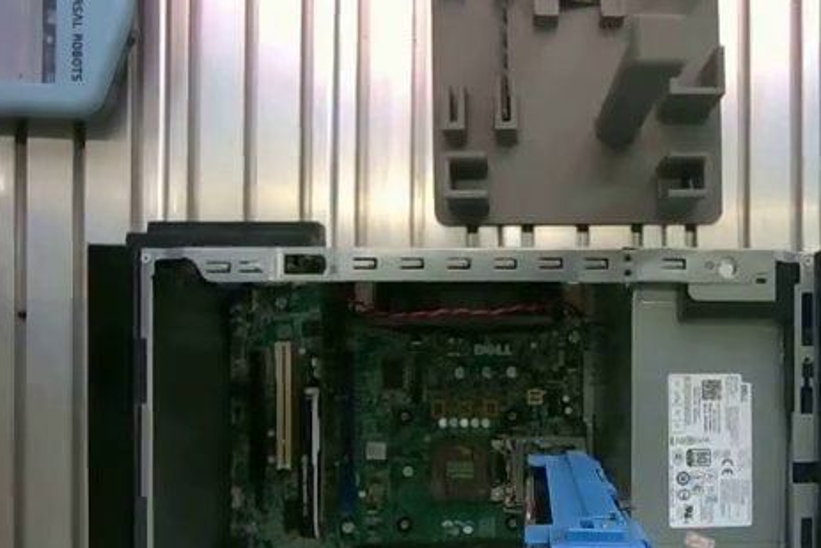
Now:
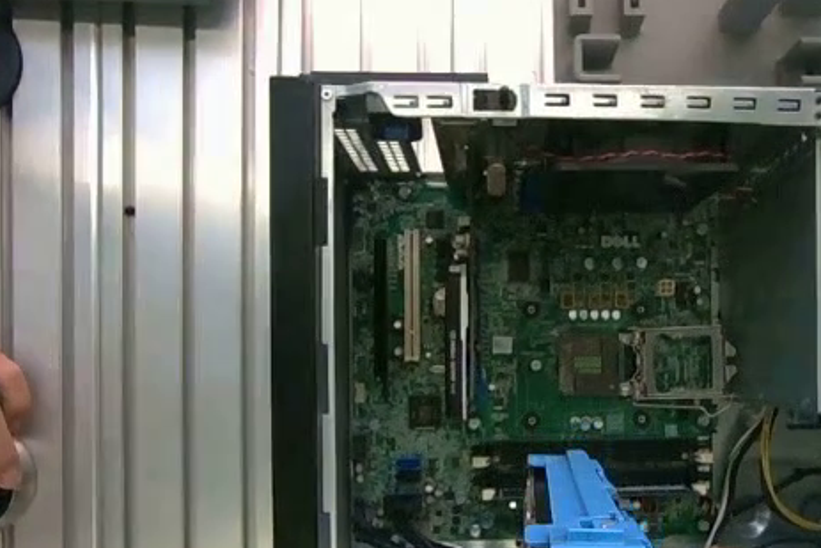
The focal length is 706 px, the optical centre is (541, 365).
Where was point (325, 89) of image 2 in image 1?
[144, 253]
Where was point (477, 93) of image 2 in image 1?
[288, 258]
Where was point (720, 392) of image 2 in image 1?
hidden
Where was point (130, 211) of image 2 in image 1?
[21, 315]
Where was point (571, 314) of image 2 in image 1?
[442, 423]
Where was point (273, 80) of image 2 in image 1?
[91, 248]
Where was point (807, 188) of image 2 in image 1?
[628, 335]
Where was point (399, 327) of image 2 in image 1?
[272, 435]
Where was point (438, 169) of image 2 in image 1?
hidden
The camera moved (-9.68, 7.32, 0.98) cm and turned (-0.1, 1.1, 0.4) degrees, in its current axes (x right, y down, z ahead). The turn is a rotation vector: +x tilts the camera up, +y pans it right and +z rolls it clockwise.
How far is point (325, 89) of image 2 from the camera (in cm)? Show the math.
Same point in image 1: (144, 253)
Lens distortion: small
Corrected for the turn = (144, 253) rotated by (0.1, -1.1, -0.4) degrees = (125, 253)
Parallax in x = 125 - 325 = -200 px
Pixels from centre = 125 - 541 = -416 px
Depth = (focal length * move right - pixels from centre * move ahead) / parallax = (706 * (-9.68) - (-416) * 0.98) / (-200) = (-6834.08 - (-407.68)) / (-200) = -6426.4 / (-200) = 32.1 cm
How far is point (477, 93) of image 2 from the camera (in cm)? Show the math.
Same point in image 1: (288, 258)
Lens distortion: small
Corrected for the turn = (288, 258) rotated by (0.1, -1.1, -0.4) degrees = (272, 258)
Parallax in x = 272 - 477 = -205 px
Pixels from centre = 272 - 541 = -269 px
Depth = (focal length * move right - pixels from centre * move ahead) / parallax = (706 * (-9.68) - (-269) * 0.98) / (-205) = (-6834.08 - (-263.62)) / (-205) = -6570.46 / (-205) = 32.1 cm
